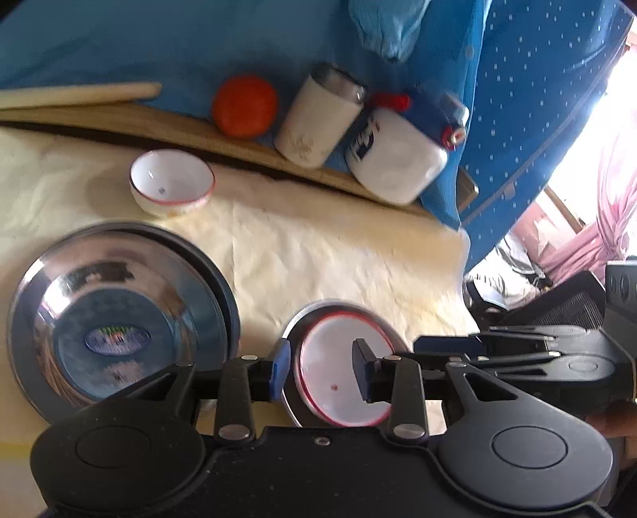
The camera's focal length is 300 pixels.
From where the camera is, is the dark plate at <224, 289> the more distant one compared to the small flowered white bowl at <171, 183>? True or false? False.
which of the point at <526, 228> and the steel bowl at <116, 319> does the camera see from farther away The point at <526, 228>.
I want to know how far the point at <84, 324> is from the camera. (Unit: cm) 15.8 cm.
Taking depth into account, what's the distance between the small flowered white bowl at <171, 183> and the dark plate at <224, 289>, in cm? 15.1 cm.
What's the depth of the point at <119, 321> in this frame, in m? 0.176 m.
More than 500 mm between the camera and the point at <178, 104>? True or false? False.
